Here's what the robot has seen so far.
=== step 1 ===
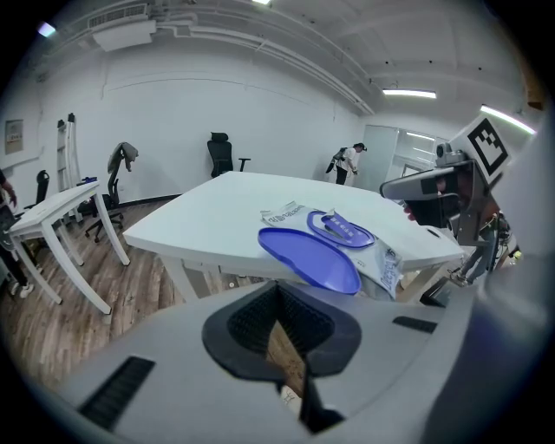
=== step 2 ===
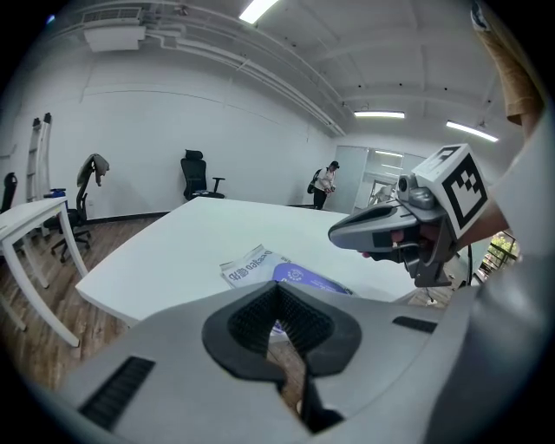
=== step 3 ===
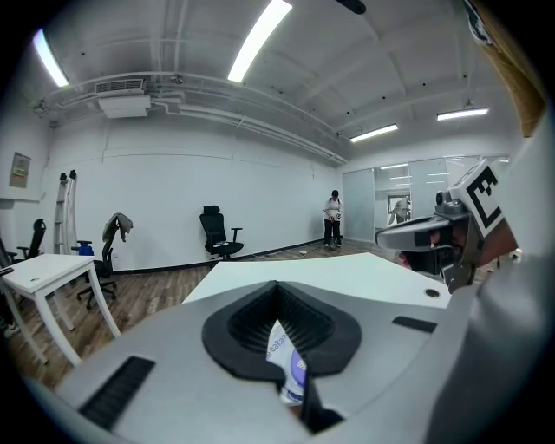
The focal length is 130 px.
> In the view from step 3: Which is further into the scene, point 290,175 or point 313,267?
I'd go with point 290,175.
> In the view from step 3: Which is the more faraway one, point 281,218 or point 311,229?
Point 311,229 is deeper.
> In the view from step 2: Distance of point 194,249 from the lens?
Close to 23.1 cm.
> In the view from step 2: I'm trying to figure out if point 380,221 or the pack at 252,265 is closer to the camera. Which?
It looks like point 380,221 is nearer.
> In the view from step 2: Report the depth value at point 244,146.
It's 246.6 cm away.
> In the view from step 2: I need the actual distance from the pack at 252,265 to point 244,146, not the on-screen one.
283.5 cm or so.
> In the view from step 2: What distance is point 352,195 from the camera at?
About 402.5 cm.
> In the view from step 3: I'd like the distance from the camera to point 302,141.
It's 298.6 cm away.
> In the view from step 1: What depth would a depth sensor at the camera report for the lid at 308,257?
About 13.5 cm from the camera.
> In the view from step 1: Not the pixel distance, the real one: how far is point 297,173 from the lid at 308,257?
I get 338.9 cm.
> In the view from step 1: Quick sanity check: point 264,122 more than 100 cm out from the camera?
yes
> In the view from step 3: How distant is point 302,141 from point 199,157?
241.8 cm
